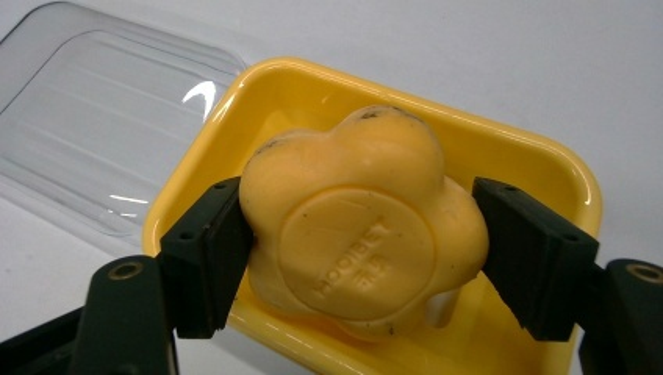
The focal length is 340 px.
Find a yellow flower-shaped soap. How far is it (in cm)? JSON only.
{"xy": [366, 222], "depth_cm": 7.2}
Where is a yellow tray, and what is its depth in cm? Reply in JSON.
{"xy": [288, 94], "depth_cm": 13.7}
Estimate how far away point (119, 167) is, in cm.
16.0
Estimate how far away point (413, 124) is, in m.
0.07
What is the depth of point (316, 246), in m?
0.07
